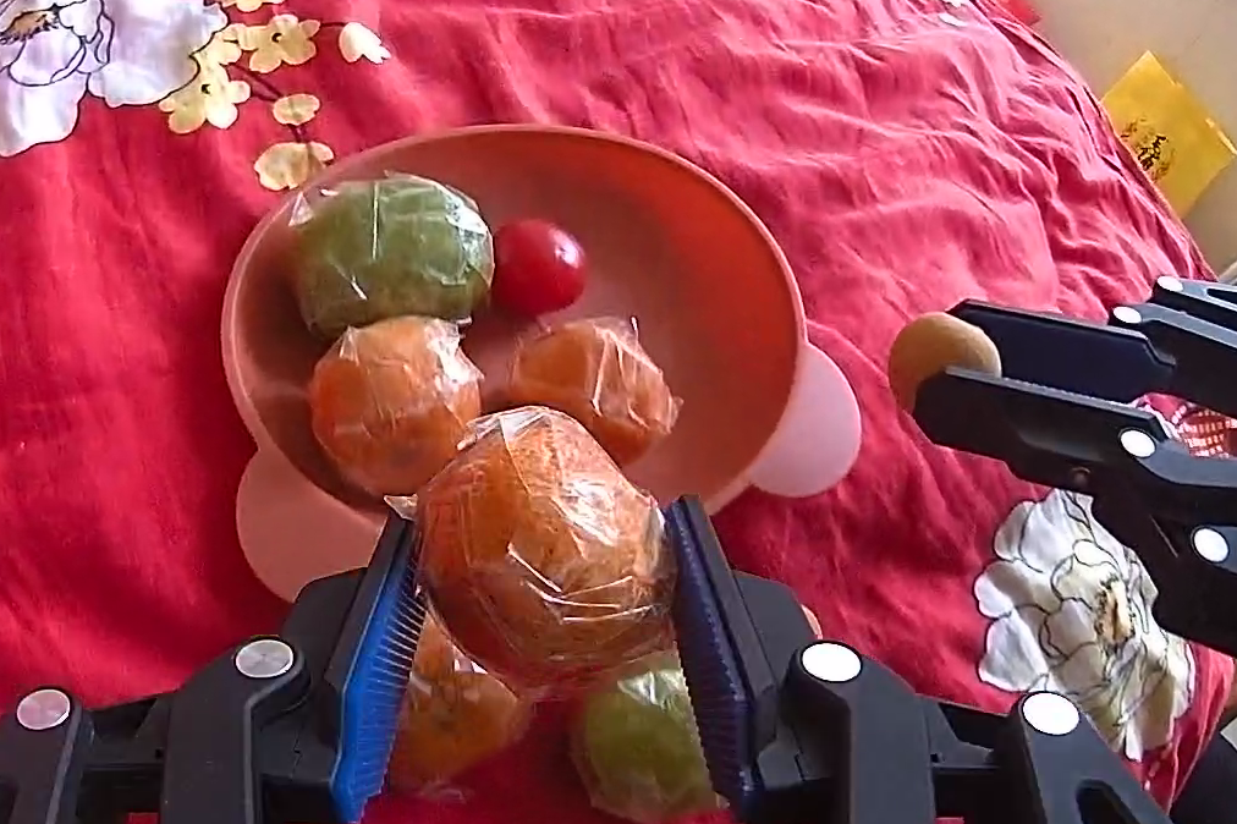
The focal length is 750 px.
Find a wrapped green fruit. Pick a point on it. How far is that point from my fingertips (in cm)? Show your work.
Where the fingertips would meet: at (541, 537), depth ≈ 13.1 cm
Wrapped green fruit: at (391, 263), depth ≈ 18.1 cm
Forward = object depth - fingertip depth = 18.1 - 13.1 = 5.0 cm
Right of the fingertips ≈ -3.7 cm
Down from the fingertips ≈ -5.4 cm
Distance = √(forward² + right² + down²) = √(5.0² + (-3.7)² + (-5.4)²) = 8.2 cm
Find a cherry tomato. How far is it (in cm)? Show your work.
Location: (538, 265)
Edge pixels: (537, 318), (545, 222)
Apparent span = √((545 - 537)² + (318 - 222)²) = 96 px
Physical span ≈ 2.7 cm
Distance from the camera = focal length × physical span / apparent span = 750 × 2.7 / 96 = 21.1 cm
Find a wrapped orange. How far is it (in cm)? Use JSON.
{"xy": [538, 550], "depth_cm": 9.4}
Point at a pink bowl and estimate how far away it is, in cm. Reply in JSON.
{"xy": [690, 281], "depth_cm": 22.7}
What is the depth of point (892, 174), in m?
0.275
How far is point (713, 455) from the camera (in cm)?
18.9
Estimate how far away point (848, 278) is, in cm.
24.3
